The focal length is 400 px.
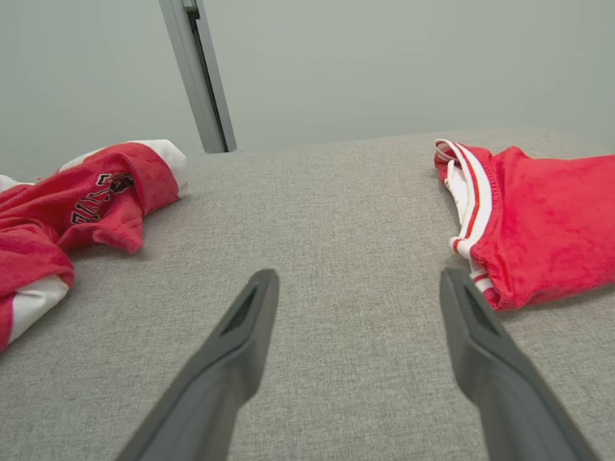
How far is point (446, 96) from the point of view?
76.9 cm

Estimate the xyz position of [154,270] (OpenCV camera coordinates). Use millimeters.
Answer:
(-101, 26, 276)

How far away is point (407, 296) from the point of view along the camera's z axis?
226mm

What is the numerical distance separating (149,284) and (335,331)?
0.417 ft

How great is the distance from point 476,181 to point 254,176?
0.206m

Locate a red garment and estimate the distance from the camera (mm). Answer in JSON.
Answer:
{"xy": [603, 219], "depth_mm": 225}

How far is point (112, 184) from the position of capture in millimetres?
290

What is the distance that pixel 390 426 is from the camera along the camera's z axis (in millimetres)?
167

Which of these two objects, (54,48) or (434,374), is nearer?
(434,374)

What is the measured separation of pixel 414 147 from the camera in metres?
0.423

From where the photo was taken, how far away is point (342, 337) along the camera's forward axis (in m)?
0.208

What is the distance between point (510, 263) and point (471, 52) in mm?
652

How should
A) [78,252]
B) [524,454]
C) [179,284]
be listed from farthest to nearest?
[78,252]
[179,284]
[524,454]

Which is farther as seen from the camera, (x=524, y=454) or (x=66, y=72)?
(x=66, y=72)

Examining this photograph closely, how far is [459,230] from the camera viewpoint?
0.899 feet

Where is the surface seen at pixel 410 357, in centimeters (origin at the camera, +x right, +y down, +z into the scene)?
(5.1, 6.4, 19.3)

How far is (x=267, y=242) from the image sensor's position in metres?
0.287

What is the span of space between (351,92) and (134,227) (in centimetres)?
57.8
